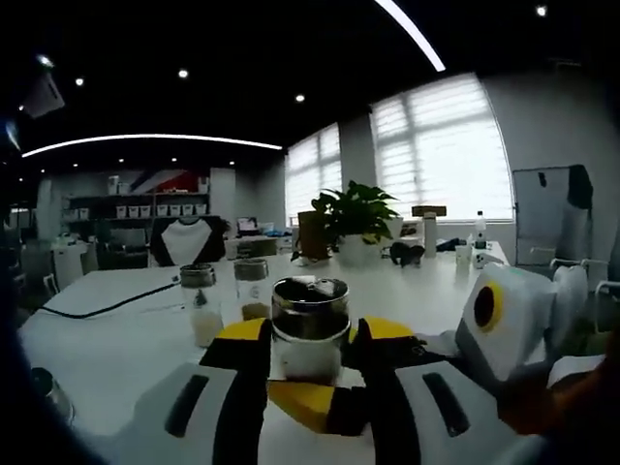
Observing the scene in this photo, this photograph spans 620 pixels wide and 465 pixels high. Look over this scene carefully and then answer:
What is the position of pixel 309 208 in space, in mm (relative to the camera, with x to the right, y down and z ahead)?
(-132, -402, 3796)

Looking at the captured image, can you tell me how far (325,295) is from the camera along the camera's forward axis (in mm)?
106

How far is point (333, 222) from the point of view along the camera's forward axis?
0.903 m

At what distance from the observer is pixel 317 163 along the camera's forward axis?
11.702ft

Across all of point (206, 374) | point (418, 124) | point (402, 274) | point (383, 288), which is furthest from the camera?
point (418, 124)

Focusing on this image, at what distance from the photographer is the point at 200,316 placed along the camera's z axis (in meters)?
0.231

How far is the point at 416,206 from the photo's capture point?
5.231 feet

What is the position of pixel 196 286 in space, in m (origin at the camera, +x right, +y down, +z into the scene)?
(-0.160, 0.074, 0.230)

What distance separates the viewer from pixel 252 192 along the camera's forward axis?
5332 millimetres

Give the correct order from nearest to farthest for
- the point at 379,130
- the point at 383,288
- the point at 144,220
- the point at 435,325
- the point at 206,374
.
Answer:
the point at 206,374 → the point at 435,325 → the point at 383,288 → the point at 379,130 → the point at 144,220

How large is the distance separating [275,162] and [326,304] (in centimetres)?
497.3

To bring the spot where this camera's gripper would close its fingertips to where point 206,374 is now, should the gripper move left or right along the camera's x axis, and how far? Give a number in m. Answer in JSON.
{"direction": "left", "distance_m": 0.037}

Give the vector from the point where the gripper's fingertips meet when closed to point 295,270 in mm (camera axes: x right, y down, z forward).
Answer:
(-79, 109, 665)

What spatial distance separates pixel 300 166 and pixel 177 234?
3.289 m

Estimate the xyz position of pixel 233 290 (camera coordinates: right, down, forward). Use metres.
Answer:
(-0.236, 0.171, 0.531)

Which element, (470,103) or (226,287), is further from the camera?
(470,103)

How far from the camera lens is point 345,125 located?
291.9cm

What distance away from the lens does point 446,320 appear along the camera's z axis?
0.932ft

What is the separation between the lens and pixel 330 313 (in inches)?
3.65

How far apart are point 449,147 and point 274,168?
3898 mm

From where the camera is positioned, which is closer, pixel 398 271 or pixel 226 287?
pixel 226 287

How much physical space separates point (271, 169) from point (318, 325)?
16.770 feet

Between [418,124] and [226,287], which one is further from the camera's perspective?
[418,124]

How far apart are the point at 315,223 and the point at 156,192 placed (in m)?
4.779

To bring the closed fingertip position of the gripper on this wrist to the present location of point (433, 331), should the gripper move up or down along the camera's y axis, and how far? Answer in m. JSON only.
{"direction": "down", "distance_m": 0.112}

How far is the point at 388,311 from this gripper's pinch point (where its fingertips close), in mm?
304

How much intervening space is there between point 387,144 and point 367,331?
2789 mm
